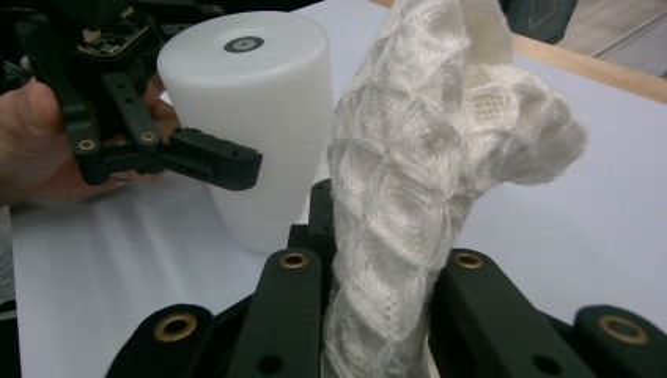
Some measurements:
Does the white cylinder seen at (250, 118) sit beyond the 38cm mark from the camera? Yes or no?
no
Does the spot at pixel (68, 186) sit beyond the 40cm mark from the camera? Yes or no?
no
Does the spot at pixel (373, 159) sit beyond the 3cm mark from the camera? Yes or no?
yes
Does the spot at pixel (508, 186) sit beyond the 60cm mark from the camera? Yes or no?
no
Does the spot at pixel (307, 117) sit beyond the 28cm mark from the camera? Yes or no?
no
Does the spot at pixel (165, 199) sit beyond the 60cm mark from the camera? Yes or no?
no
